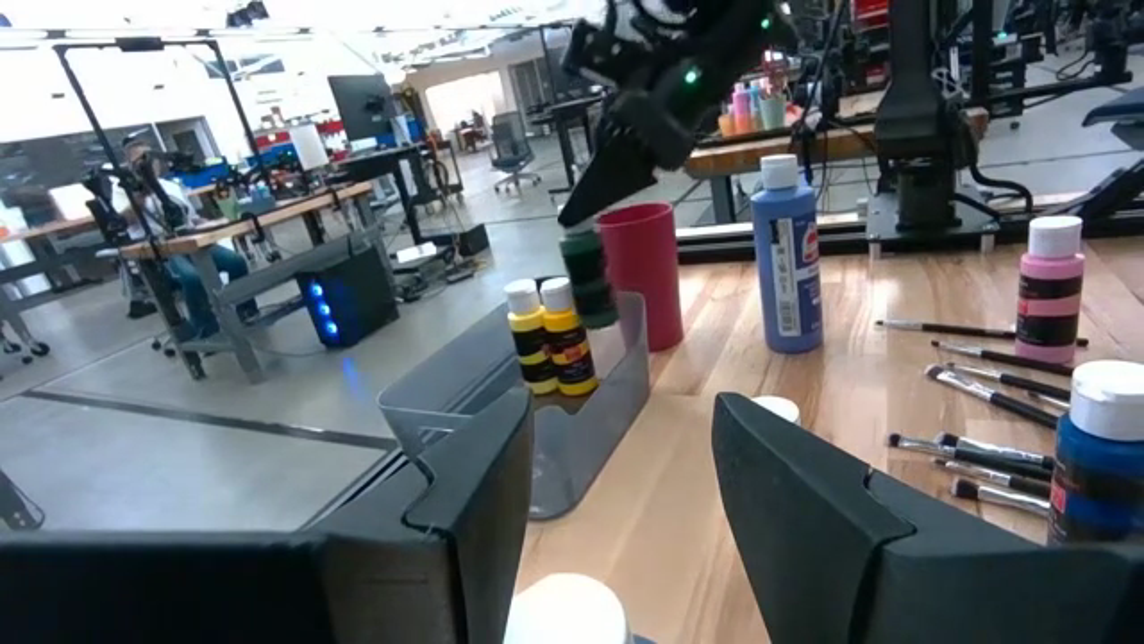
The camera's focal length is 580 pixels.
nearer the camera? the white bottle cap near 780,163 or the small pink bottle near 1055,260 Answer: The small pink bottle.
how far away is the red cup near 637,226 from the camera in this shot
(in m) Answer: 0.508 metres.
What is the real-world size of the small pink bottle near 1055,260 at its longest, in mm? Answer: 101 millimetres.
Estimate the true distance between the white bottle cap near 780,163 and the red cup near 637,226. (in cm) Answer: 12.6 centimetres.
